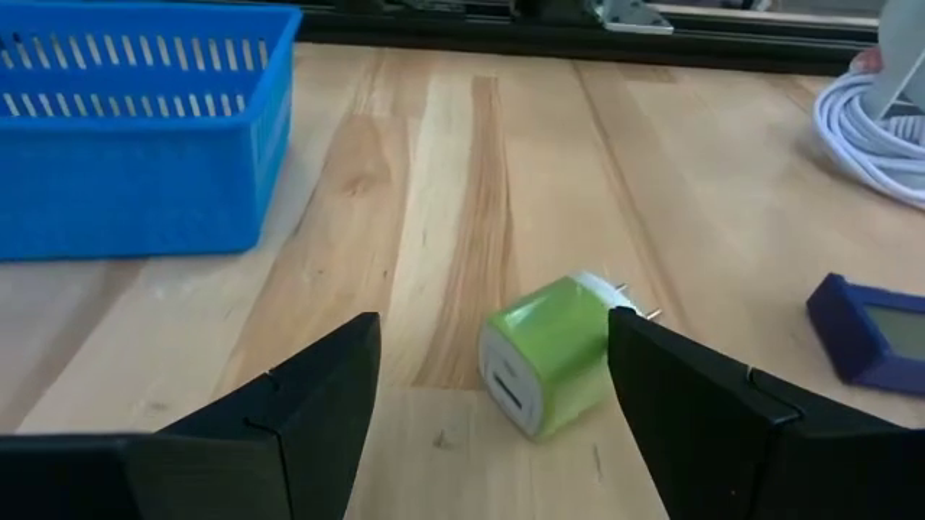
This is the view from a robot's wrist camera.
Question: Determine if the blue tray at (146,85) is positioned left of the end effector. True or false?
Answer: true

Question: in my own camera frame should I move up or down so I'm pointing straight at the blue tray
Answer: up

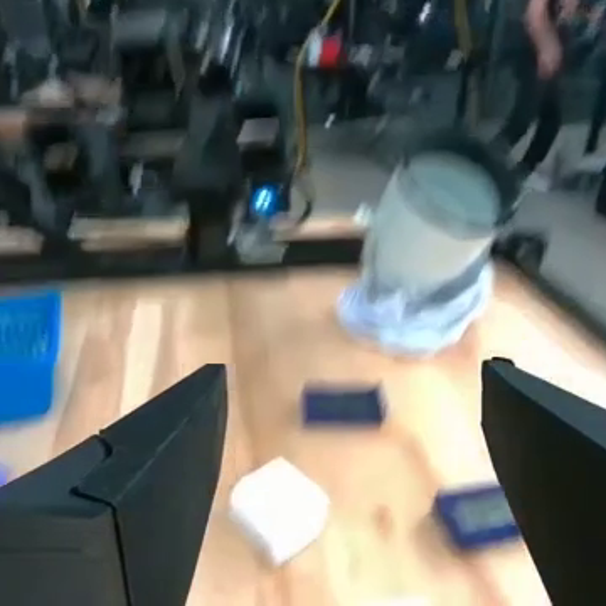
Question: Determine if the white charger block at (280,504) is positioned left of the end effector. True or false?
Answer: true

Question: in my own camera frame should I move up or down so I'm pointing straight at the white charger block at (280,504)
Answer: down

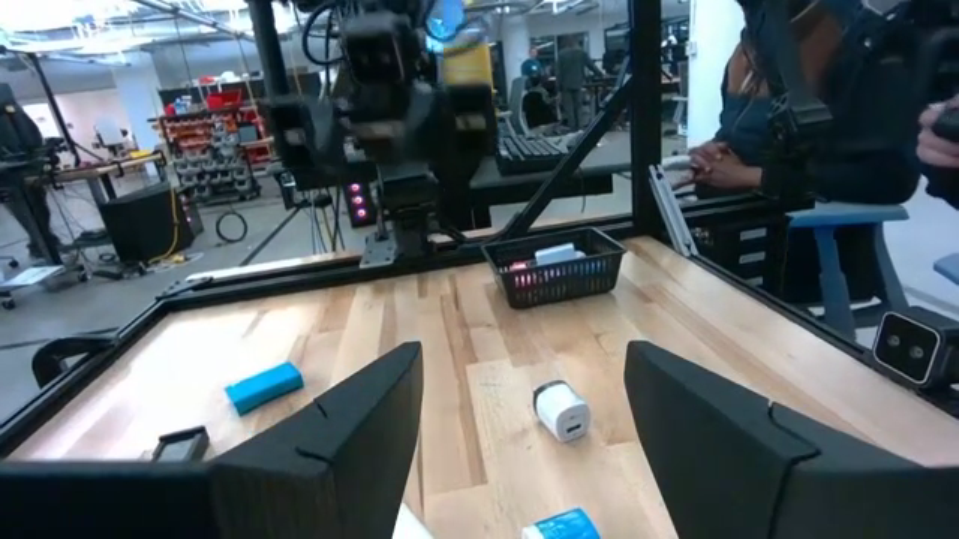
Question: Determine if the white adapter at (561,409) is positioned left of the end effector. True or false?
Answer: false

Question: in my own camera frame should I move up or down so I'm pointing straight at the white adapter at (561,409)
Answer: down

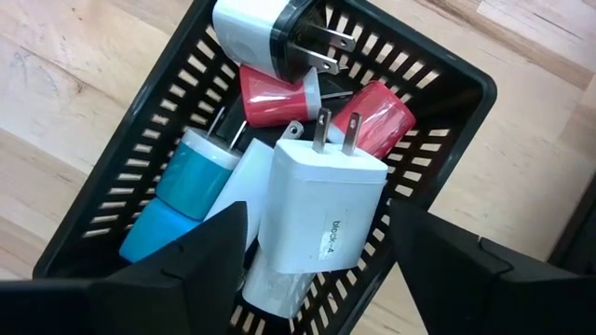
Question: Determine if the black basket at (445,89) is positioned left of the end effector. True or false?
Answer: false

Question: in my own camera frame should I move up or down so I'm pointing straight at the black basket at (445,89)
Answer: up

